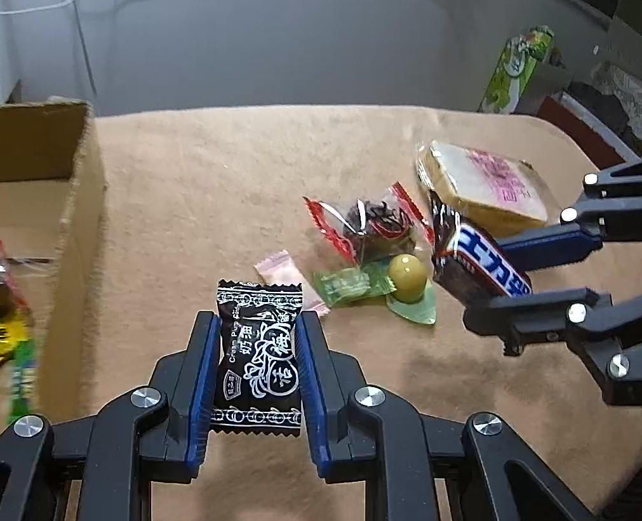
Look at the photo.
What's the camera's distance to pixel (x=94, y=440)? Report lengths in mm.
Around 61 millimetres
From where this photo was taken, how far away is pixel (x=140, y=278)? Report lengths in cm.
Around 20.4 centimetres
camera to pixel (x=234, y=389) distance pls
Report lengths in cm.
Around 10.6 centimetres
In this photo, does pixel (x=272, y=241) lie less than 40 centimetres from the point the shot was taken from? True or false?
True
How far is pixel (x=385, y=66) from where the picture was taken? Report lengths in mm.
Around 777 millimetres
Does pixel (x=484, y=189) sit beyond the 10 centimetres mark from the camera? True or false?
True
